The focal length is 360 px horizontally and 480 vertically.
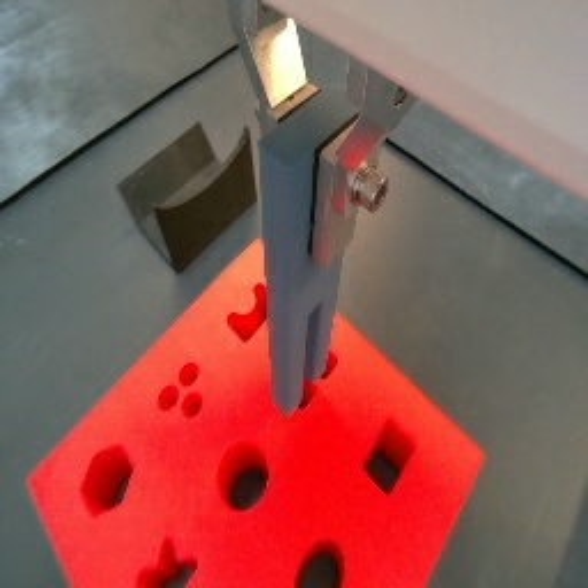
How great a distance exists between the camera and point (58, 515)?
240mm

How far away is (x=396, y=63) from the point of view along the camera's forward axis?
0.08m

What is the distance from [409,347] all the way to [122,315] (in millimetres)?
289

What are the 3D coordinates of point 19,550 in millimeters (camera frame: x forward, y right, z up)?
(278, -208, -148)

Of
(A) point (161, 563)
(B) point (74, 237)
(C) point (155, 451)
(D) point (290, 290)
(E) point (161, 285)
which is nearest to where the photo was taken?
(D) point (290, 290)

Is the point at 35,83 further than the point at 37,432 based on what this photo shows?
Yes

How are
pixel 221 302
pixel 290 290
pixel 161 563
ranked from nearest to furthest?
pixel 290 290 → pixel 161 563 → pixel 221 302

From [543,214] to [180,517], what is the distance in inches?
16.21

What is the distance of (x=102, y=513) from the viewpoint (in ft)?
0.79

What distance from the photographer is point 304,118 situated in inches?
5.00

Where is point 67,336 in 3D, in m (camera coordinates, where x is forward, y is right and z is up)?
(0.363, -0.223, -0.031)

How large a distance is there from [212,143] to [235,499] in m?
0.35

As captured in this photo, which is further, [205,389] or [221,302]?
[221,302]

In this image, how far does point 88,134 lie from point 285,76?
46.4cm

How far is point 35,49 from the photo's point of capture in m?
0.45

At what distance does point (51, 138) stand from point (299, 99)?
0.47 m

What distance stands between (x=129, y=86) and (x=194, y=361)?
0.38 metres

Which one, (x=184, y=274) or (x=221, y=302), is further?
(x=184, y=274)

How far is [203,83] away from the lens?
21.82 inches

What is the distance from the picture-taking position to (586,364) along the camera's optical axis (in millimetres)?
326

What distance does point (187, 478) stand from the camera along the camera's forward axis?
0.25m

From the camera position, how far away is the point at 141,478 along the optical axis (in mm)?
249

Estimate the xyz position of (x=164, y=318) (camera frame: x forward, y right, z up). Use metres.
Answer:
(0.367, -0.126, -0.017)
